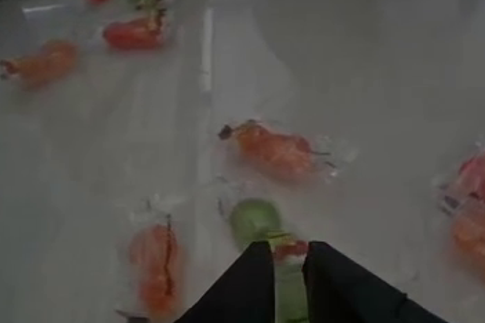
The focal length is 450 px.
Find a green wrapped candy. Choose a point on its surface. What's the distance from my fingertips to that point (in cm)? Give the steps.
Where the fingertips would meet: pixel (293, 257), depth ~ 10.9 cm
Green wrapped candy: pixel (259, 225), depth ~ 21.9 cm
Forward = object depth - fingertip depth = 21.9 - 10.9 = 11.0 cm
Right of the fingertips ~ -0.6 cm
Down from the fingertips ~ 0.3 cm
Total distance = sqrt(forward**2 + right**2 + down**2) = sqrt(11.0**2 + (-0.6)**2 + 0.3**2) = 11.0 cm
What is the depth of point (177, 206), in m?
0.24
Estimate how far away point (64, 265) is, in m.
0.22
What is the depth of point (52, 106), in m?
0.32
